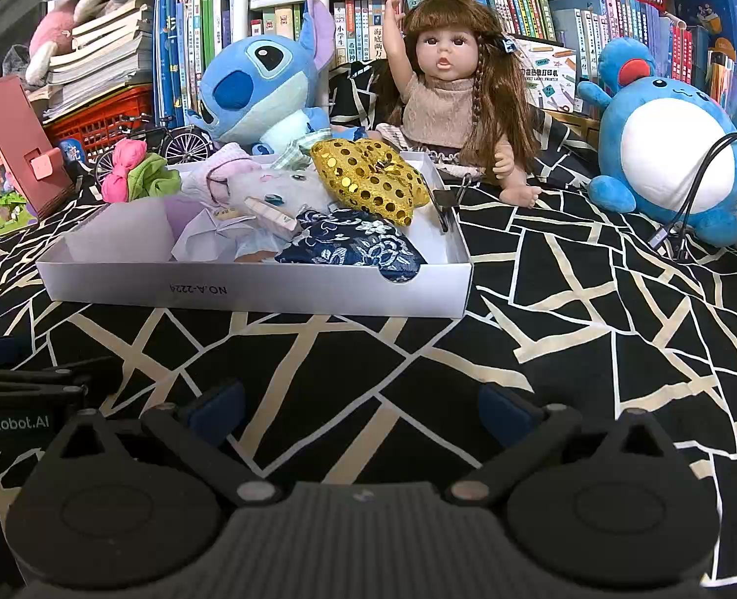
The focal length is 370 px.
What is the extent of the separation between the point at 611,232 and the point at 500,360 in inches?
9.04

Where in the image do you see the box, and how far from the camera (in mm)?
(251, 291), 193 mm

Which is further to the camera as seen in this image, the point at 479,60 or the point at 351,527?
the point at 479,60

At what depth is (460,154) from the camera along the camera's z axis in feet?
1.23

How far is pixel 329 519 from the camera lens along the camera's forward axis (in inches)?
2.04

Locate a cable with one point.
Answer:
(688, 200)

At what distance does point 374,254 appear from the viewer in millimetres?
191

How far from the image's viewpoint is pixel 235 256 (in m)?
0.23

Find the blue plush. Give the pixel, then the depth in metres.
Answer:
(664, 156), 0.270 metres

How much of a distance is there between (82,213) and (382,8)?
480mm

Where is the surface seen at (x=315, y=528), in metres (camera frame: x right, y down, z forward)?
(-0.008, 0.036, 0.049)

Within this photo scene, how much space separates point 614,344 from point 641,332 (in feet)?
0.10

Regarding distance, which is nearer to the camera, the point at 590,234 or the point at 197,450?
the point at 197,450

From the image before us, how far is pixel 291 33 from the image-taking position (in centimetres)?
40.2

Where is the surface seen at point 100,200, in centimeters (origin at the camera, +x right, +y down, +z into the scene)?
(-37.6, -14.0, 40.1)

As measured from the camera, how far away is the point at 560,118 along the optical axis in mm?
419

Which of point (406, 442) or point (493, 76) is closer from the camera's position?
point (406, 442)

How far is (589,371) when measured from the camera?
0.542ft

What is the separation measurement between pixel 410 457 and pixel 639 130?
0.40 meters

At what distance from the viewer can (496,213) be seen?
0.32 metres
